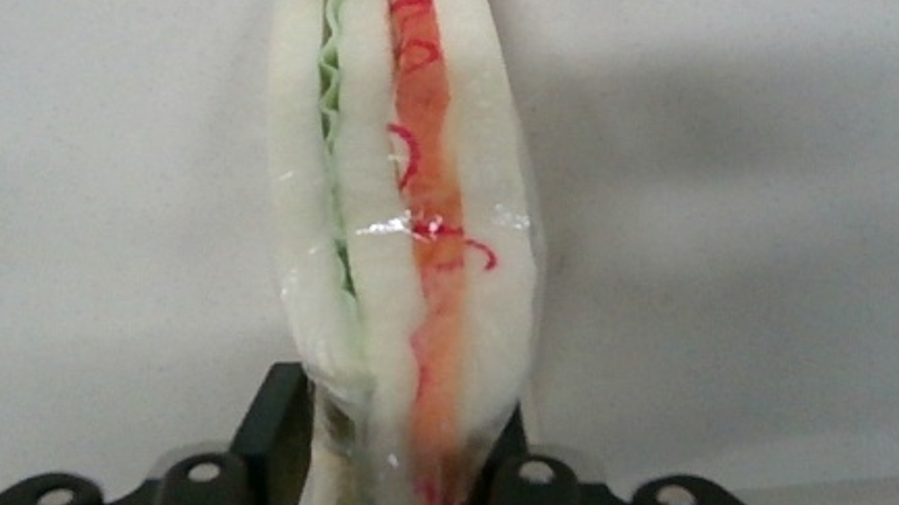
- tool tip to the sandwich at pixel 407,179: 49 mm
